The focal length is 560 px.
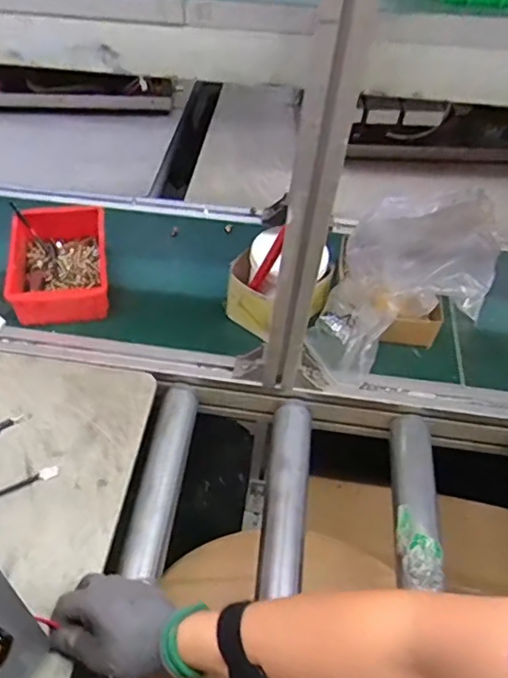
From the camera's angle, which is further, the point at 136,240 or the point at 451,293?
the point at 136,240

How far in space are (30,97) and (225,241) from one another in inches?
22.98

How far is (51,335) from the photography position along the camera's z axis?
74.0 centimetres

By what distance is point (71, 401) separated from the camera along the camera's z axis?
0.671m

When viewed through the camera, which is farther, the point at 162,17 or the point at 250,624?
the point at 162,17

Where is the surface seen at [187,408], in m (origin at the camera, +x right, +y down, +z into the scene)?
(-0.087, 0.092, 0.715)

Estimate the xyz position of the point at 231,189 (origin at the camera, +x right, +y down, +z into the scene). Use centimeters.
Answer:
(-4.4, -26.6, 105.2)

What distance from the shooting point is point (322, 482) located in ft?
3.242

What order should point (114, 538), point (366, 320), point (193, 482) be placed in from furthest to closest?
point (193, 482) → point (366, 320) → point (114, 538)

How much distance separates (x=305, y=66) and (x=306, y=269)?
18.4 centimetres

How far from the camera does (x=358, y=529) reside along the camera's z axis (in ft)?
3.152

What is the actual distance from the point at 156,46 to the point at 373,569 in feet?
1.998

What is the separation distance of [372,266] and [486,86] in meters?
0.322

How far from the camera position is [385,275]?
77.6 centimetres

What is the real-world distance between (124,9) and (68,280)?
41.5 centimetres

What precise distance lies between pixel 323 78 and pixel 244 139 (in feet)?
2.298

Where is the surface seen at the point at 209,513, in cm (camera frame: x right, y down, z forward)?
(-11.2, 43.9, 135.2)

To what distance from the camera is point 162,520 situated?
1.951 feet

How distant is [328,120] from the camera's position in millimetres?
469

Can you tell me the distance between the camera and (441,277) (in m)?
0.774

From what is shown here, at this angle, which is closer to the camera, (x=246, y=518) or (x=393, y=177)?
(x=246, y=518)

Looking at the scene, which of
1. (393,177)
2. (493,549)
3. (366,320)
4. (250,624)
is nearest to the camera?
(250,624)

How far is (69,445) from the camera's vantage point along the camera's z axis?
0.628 metres
